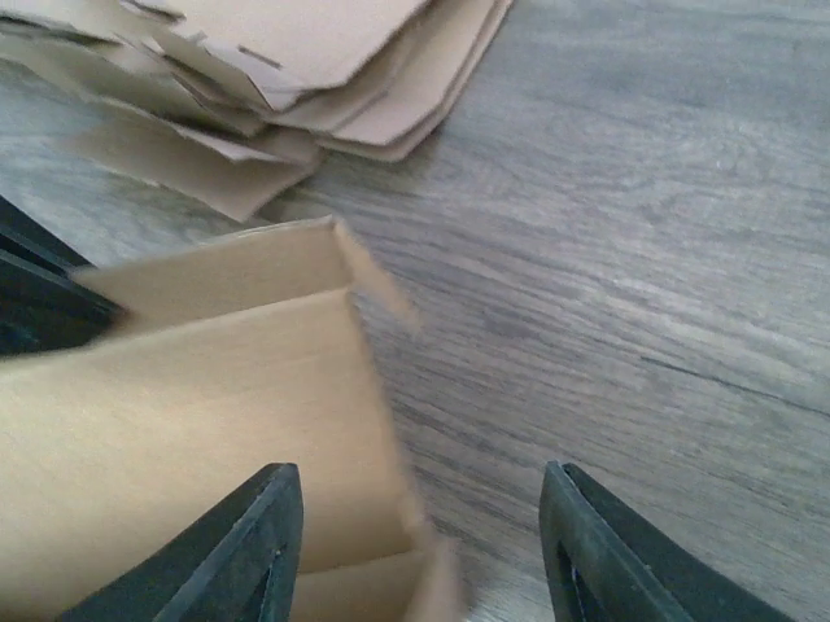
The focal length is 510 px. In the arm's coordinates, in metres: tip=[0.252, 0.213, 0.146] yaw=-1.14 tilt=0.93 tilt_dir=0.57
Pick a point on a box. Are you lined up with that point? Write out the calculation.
Box: at (235, 368)
Going straight down, the gripper lands at: (480, 537)
Gap right in the image ≈ -0.058 m
Gap up in the image ≈ 0.037 m
Image right, in the arm's axes = (cos(yaw), sin(yaw)) = (cos(-1.14), sin(-1.14)) = (0.418, -0.909)
Image up, in the arm's axes = (-sin(yaw), cos(yaw)) = (0.909, 0.418)
Move = gap right * image right + gap up * image up = -0.058 * (0.418, -0.909) + 0.037 * (0.909, 0.418) = (0.009, 0.068) m
New position = tip + move = (0.252, 0.213) + (0.009, 0.068) = (0.261, 0.281) m
Distance to move = sqrt(0.009^2 + 0.068^2) = 0.069 m
Lined up (within 0.02 m)? 0.069 >= 0.02, so no
